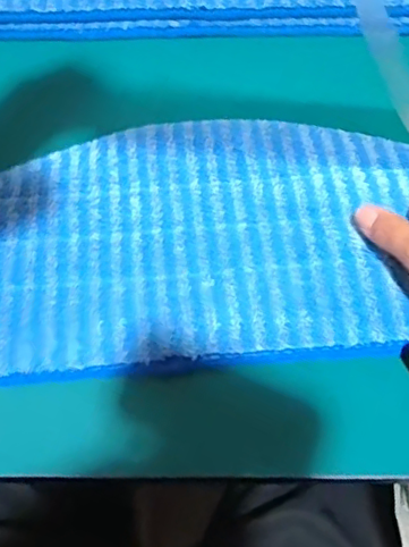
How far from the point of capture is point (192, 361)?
37.9 cm

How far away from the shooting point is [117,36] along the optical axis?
498 mm

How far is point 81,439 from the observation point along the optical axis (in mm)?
378

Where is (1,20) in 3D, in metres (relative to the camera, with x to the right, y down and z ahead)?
(-0.159, -0.197, 0.494)

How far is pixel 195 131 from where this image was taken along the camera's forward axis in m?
0.438

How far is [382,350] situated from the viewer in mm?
378

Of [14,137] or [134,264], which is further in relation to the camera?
[14,137]

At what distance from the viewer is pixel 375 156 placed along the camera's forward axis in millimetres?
421

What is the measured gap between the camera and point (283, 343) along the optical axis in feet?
1.245

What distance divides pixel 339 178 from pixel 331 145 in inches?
1.04

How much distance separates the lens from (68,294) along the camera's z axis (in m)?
0.396

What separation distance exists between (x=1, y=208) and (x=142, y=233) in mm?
95

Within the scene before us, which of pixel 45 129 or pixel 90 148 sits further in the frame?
pixel 45 129

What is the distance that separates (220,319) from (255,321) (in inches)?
0.79

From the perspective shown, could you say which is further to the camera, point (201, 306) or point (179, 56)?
point (179, 56)

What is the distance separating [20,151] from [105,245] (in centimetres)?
12.6

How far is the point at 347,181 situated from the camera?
41.3 cm

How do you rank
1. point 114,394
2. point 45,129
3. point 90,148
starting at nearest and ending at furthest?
1. point 114,394
2. point 90,148
3. point 45,129

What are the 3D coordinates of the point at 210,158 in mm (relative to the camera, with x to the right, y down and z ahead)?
(4, -76, 427)

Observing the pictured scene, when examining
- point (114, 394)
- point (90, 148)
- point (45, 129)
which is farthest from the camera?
point (45, 129)

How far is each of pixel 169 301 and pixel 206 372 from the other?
0.046 m

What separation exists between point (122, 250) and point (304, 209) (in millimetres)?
115

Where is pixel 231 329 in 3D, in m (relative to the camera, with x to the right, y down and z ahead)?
(0.016, 0.030, 0.381)
